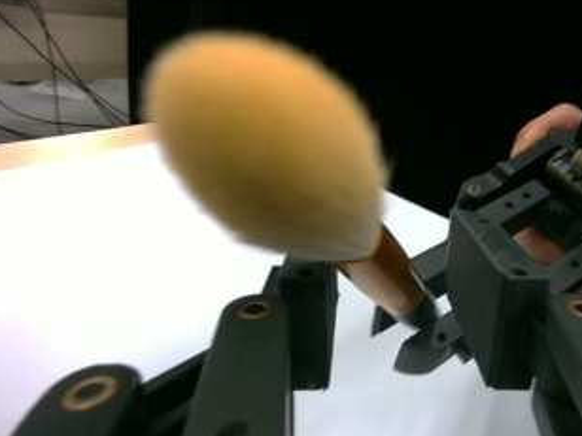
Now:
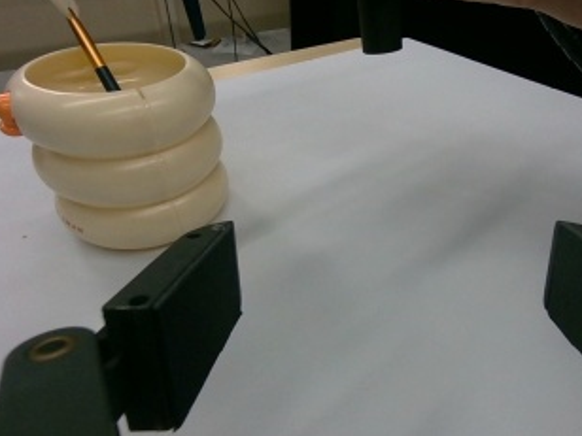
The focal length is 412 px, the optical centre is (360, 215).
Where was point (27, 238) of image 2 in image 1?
out of view
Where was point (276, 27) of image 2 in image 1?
[110, 77]
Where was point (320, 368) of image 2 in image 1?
out of view
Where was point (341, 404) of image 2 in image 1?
out of view
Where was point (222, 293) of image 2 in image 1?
on the gripper
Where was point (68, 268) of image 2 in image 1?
out of view
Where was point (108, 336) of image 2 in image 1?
on the gripper
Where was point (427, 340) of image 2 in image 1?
out of view
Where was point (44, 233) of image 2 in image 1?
out of view
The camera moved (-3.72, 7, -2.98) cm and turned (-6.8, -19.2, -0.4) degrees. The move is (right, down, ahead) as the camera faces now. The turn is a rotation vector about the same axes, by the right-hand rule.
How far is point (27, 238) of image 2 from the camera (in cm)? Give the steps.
In image 1: out of view, so can't triangulate
Estimated depth ~ 25.3 cm
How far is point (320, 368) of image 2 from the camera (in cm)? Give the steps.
In image 1: out of view, so can't triangulate
Estimated depth ~ 20.1 cm
